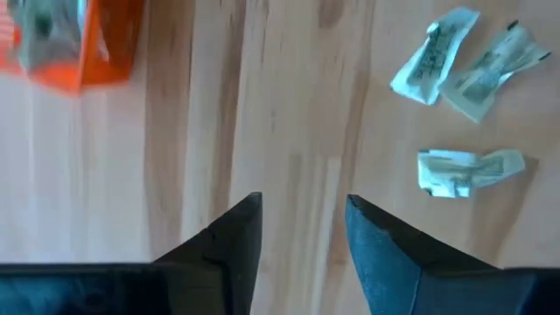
TCP approach distance the bin at [74, 39]: 12.7 cm.
the bin at [74, 39] height off gripper centerline, wrist view: Up: 6.9 cm.
the bin at [74, 39] left/right from fingers: Left: 16.3 cm.
